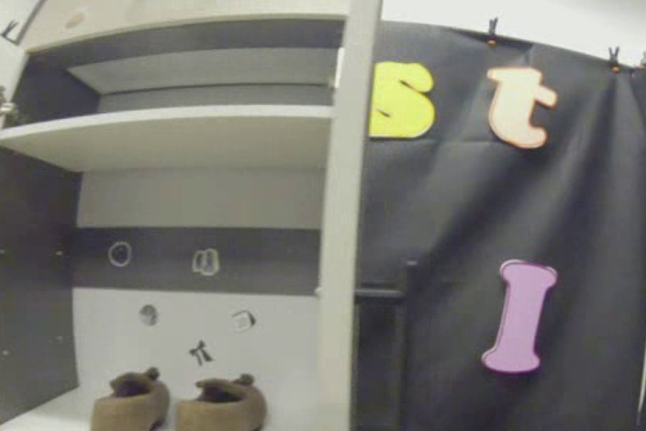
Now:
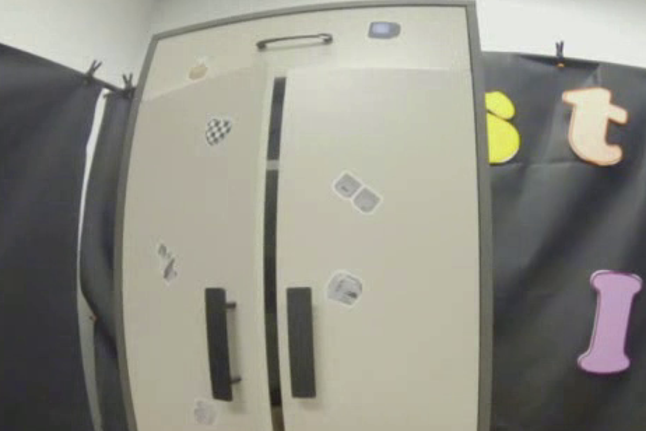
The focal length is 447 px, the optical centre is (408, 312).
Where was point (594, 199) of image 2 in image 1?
[512, 184]
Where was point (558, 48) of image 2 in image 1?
[491, 24]
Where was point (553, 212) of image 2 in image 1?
[464, 194]
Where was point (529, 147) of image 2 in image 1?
[444, 124]
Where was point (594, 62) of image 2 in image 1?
[529, 42]
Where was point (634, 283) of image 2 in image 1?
[548, 276]
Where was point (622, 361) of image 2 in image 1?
[532, 360]
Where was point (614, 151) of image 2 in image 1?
[538, 134]
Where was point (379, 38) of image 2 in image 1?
out of view
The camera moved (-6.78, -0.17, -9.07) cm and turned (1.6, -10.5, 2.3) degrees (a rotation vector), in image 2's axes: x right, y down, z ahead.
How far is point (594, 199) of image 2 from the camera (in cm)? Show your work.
Match in image 1: (512, 184)
Lens distortion: too large to triangulate
Depth ≈ 111.6 cm
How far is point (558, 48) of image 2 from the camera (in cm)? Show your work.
Match in image 1: (491, 24)
Lens distortion: too large to triangulate
Depth ≈ 116.5 cm
